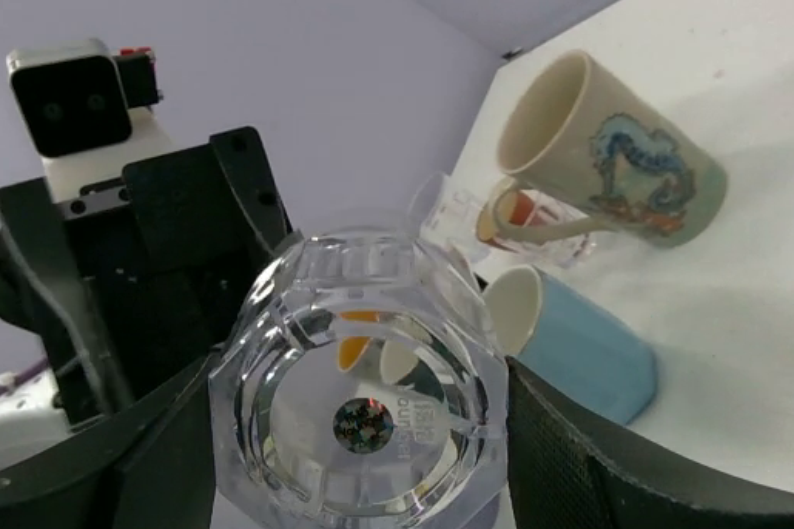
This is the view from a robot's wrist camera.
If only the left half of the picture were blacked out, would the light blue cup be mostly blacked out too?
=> No.
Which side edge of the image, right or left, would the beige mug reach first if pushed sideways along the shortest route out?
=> Right.
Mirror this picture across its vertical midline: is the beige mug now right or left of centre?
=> Left.
